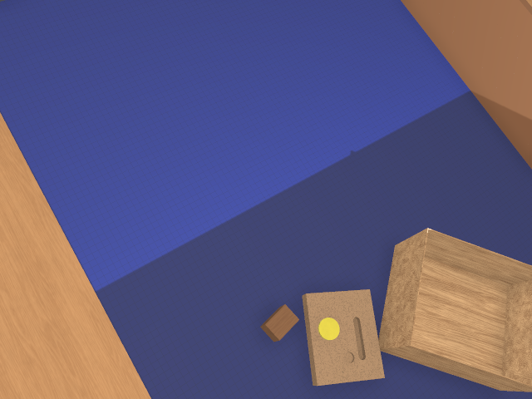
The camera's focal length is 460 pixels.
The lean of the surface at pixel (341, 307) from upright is 90 degrees.
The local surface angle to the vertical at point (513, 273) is 0 degrees.
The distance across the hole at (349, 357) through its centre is 0.9 inches.
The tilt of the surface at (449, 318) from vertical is 90 degrees.
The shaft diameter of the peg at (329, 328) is 1.9 inches.
